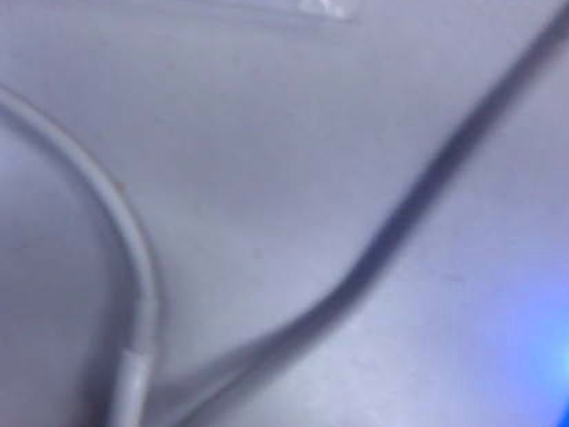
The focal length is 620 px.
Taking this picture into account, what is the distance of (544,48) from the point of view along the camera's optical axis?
15.8 centimetres

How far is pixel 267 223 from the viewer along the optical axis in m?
0.14

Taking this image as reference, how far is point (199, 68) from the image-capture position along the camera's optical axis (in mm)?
137

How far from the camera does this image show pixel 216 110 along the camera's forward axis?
0.14 meters

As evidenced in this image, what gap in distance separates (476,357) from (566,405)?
3.1 cm

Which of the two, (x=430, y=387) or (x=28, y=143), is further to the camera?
(x=430, y=387)

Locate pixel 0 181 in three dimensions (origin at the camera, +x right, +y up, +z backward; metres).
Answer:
(-0.060, 0.007, -0.129)

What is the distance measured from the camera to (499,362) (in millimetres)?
164

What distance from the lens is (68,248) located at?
0.438 ft

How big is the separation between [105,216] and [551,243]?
0.11 metres

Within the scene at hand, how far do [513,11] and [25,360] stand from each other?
0.456 ft

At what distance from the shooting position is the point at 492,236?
159mm

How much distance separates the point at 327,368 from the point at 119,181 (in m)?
0.07

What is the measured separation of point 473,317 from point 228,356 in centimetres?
6.3

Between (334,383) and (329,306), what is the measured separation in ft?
0.06

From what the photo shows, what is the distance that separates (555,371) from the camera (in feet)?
0.55

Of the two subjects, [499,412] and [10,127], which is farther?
[499,412]

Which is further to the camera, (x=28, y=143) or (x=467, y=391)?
(x=467, y=391)

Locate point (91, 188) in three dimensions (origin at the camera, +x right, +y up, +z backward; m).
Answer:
(-0.042, 0.006, -0.134)

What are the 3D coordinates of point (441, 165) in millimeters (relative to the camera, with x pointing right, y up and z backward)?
(38, 12, -155)

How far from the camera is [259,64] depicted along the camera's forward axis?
5.54 inches
